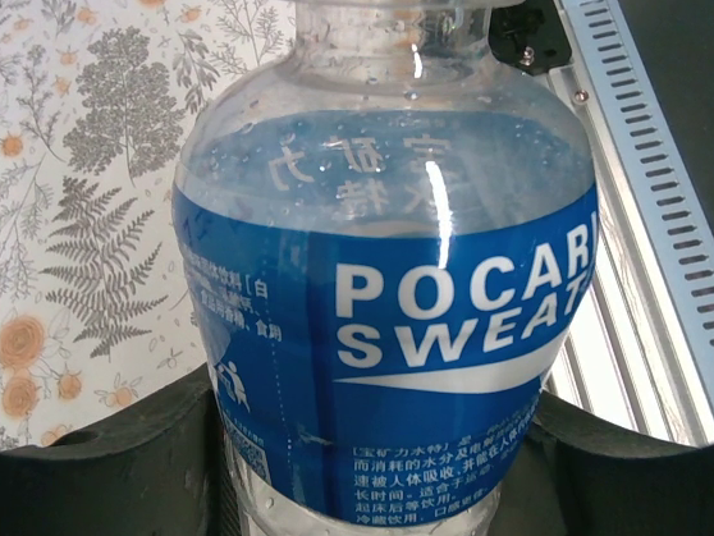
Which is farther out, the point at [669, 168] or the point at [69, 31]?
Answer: The point at [69, 31] is further.
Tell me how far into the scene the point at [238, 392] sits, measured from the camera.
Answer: Approximately 2.6 inches.
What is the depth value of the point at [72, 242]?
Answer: Looks like 15.5 inches.
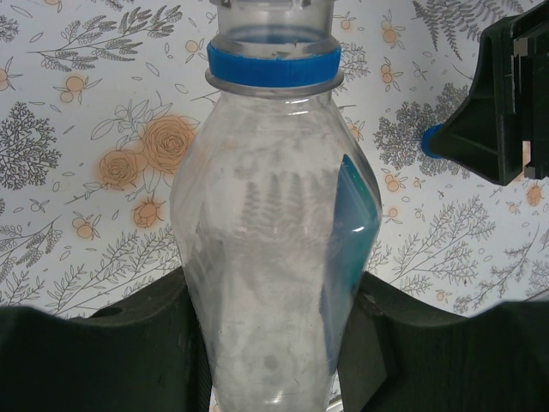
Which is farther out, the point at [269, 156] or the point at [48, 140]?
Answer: The point at [48, 140] is further.
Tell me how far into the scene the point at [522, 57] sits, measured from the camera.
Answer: Approximately 7.1 inches.
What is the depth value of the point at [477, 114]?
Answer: Looks like 9.0 inches.
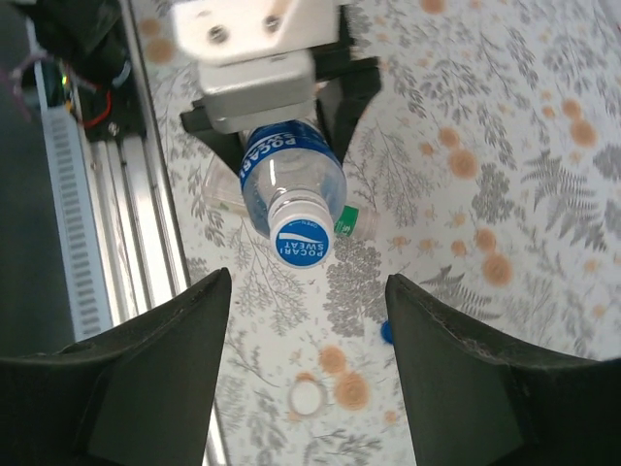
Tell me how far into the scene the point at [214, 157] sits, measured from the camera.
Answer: Approximately 18.9 inches.
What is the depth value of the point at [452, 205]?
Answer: Looks like 19.7 inches.
